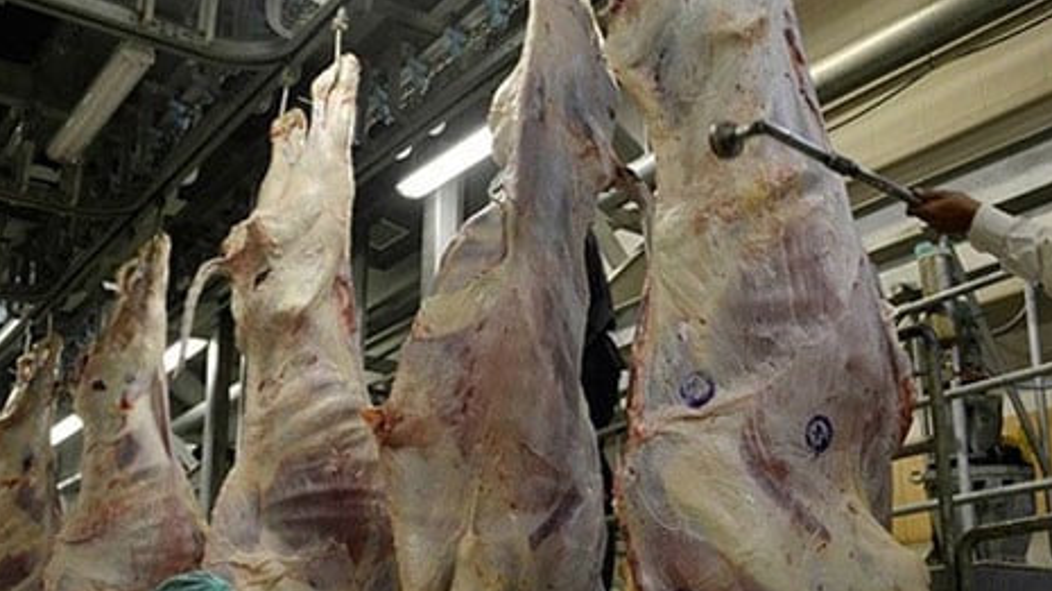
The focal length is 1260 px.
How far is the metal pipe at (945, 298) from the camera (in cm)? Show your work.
Edge pixels: (892, 317), (1005, 271)
Physical span: about 29.3 cm
Span in pixels = sqrt((1005 - 892)^2 + (317 - 271)^2) = 122 px
Distance from the camera = focal length * physical span / span in pixels = 1260 * 29.3 / 122 = 302.6 cm
